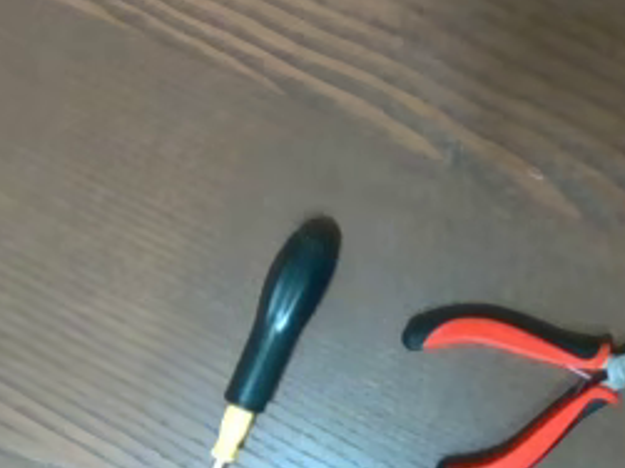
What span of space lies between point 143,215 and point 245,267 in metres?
0.051

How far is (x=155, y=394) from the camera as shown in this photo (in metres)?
0.353

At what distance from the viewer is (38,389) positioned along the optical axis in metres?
0.362

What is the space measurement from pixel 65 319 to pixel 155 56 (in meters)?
0.122

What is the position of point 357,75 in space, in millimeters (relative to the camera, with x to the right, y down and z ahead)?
(20, -67, 348)

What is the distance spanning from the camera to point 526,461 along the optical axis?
31.3cm

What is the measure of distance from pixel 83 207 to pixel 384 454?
6.63 inches

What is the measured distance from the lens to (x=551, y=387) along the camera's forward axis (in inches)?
12.69

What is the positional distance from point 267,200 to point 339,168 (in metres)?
0.034

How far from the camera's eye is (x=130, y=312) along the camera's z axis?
1.172 ft

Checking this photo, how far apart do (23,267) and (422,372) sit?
18.0 centimetres

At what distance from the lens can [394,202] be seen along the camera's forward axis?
34.0 centimetres

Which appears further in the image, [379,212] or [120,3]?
[120,3]

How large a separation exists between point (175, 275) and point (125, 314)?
0.028 meters

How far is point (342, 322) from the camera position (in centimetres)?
34.0

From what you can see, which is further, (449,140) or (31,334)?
(31,334)

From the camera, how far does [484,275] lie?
33.1 centimetres

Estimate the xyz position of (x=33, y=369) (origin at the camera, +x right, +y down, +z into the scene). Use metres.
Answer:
(-0.121, 0.060, 0.363)

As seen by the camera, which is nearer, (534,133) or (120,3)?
(534,133)

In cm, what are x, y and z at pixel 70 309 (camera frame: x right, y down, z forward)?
(-10.4, 3.3, 36.2)

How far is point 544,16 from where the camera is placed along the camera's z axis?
335 millimetres
